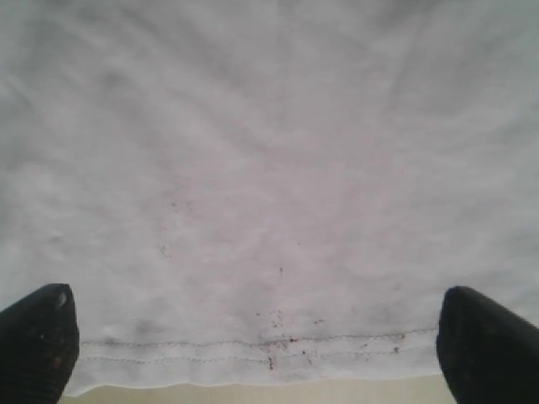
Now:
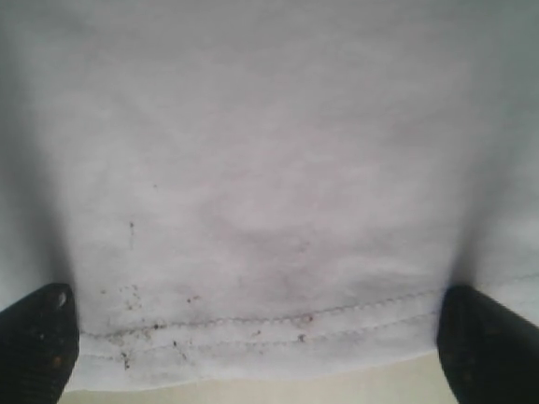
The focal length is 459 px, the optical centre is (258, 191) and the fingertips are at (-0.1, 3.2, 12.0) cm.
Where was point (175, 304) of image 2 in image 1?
[305, 325]
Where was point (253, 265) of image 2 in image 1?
[363, 299]
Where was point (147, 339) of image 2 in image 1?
[284, 348]
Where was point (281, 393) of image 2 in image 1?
[378, 390]
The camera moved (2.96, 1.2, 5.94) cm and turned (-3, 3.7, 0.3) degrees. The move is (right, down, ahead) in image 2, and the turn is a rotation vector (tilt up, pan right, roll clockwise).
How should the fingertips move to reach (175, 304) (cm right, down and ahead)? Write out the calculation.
In image 1: (305, 325)
Lens distortion: small
Corrected for the turn = (305, 325) rotated by (3, -3.7, -0.3) degrees = (275, 299)
Parallax in x = 275 - 175 = 100 px
Pixels from centre = 275 - 258 = 17 px
Depth = (focal length × move right - pixels from centre × move ahead) / parallax = (459 × 2.96 - 17 × 5.94) / 100 = (1358.64 - 100.98) / 100 = 1257.66 / 100 = 12.6 cm
Right of the camera = (x - centre x) × depth / focal length = (175 - 258) × 12.6 / 459 = -2.3 cm
Down from the camera = (y - centre y) × depth / focal length = (304 - 191) × 12.6 / 459 = 3.1 cm
Offset = (right, down, depth) - fingertips = (-2.3, 3.1, 12.6) - (-0.1, 3.2, 12.0) = (-2.2, -0.1, 0.6) cm
Is that point where the fingertips would close? maybe
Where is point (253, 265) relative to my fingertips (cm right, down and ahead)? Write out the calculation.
In image 1: (363, 299)
Lens distortion: small
Corrected for the turn = (363, 299) rotated by (3, -3.7, -0.3) degrees = (332, 272)
Parallax in x = 332 - 253 = 79 px
Pixels from centre = 332 - 258 = 74 px
Depth = (focal length × move right - pixels from centre × move ahead) / parallax = (459 × 2.96 - 74 × 5.94) / 79 = (1358.64 - 439.56) / 79 = 919.08 / 79 = 11.6 cm
Right of the camera = (x - centre x) × depth / focal length = (253 - 258) × 11.6 / 459 = -0.1 cm
Down from the camera = (y - centre y) × depth / focal length = (265 - 191) × 11.6 / 459 = 1.9 cm
Offset = (right, down, depth) - fingertips = (-0.1, 1.9, 11.6) - (-0.1, 3.2, 12.0) = (0.0, -1.3, -0.4) cm
Is that point where the fingertips would close? maybe
